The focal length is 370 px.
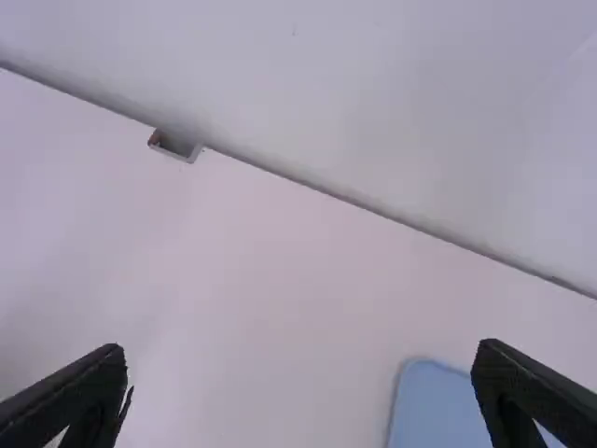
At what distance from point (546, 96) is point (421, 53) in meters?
0.113

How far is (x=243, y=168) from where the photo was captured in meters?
0.488

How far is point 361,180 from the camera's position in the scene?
48.1 cm

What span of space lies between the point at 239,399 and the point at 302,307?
11.9 cm

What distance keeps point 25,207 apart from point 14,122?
12.0 centimetres

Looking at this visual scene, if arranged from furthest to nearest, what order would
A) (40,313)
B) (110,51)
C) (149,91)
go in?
(149,91)
(110,51)
(40,313)

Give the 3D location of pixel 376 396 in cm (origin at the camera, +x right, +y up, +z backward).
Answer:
(8.6, -18.8, -40.7)

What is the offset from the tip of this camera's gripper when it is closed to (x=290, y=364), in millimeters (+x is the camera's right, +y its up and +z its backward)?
(-11, -115, -307)

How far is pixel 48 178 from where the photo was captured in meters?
0.428

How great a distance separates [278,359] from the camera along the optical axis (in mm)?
402

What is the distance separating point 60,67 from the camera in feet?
1.550

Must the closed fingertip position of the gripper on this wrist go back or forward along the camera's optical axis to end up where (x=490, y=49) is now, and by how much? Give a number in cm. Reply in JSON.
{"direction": "forward", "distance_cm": 19.6}

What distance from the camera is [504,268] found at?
51.0cm

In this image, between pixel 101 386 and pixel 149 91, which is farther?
pixel 149 91

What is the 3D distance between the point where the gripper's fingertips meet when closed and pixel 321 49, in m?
0.314

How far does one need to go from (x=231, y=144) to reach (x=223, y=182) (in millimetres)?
62

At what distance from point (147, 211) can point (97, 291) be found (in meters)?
0.106

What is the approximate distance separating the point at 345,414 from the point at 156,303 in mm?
238

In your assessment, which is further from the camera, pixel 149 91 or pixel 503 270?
pixel 503 270

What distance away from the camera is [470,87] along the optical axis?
324mm

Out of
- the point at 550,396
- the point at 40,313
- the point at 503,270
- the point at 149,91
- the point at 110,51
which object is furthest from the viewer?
the point at 503,270

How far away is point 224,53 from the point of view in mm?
374

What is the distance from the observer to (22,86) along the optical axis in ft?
1.531

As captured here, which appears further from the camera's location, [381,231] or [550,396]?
[381,231]

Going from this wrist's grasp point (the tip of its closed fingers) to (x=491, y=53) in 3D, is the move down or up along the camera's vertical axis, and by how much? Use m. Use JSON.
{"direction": "up", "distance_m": 0.176}

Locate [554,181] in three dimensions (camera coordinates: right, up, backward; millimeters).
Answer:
(271, 50, -385)

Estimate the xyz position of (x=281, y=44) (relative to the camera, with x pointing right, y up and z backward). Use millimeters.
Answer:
(-17, 174, -344)
